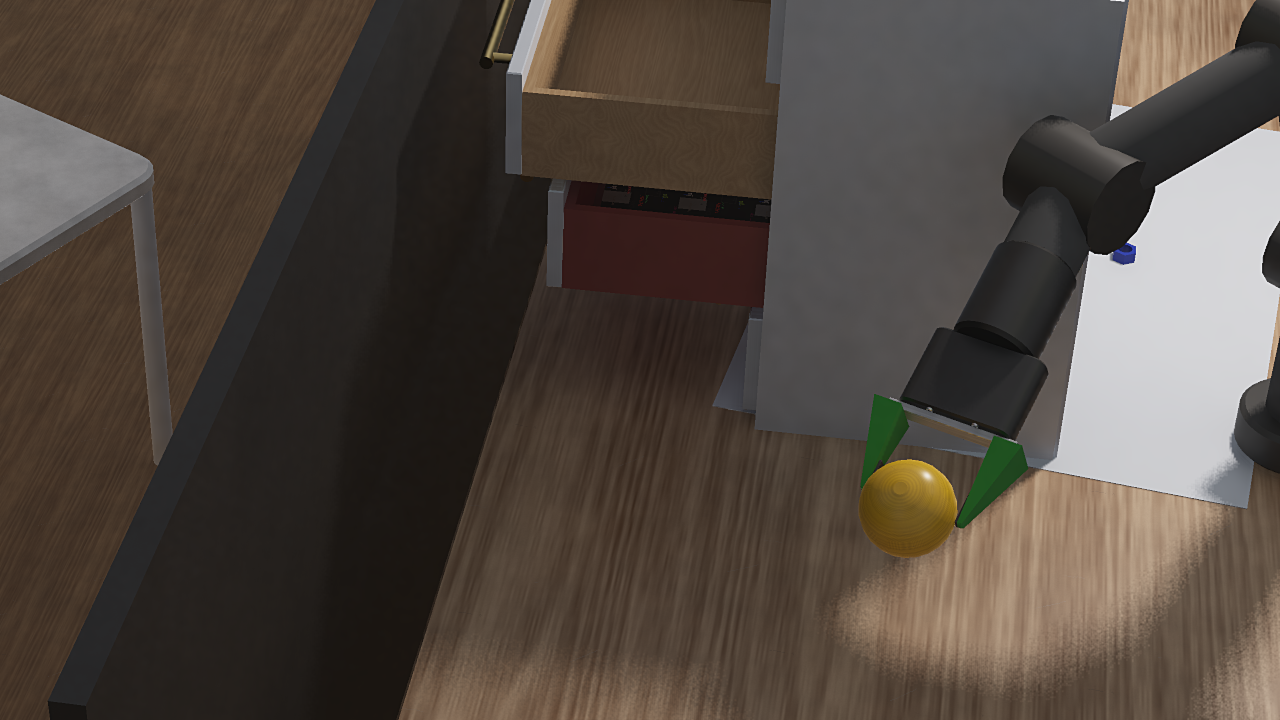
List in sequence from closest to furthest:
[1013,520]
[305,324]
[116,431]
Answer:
1. [305,324]
2. [1013,520]
3. [116,431]

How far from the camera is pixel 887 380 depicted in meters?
2.129

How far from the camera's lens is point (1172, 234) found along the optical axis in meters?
2.426

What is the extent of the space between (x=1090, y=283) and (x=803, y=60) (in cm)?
49.6

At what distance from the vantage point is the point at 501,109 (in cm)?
250.2

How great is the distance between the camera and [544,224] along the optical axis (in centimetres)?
287.6

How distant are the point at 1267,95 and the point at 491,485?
2.153ft

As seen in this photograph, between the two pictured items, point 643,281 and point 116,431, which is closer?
point 643,281

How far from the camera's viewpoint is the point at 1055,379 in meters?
2.109

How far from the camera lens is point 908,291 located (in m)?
2.078

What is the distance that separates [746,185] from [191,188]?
2262 millimetres

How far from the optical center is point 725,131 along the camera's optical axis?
2.032m

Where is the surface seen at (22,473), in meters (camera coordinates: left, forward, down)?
(0.819, 3.604, 0.150)

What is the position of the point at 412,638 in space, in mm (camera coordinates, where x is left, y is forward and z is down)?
(196, 2342, 240)

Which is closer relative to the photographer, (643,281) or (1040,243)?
(1040,243)

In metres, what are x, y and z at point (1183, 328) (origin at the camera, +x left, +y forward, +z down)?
(-0.462, 2.308, -0.027)

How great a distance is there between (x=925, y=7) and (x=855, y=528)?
408 mm

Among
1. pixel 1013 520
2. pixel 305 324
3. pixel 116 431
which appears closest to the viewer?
pixel 305 324

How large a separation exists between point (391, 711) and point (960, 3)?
782 mm

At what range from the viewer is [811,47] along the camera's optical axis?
1966 millimetres

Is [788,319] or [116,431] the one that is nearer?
[788,319]

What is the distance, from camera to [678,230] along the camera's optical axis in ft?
6.854

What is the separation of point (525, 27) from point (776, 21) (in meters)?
0.216
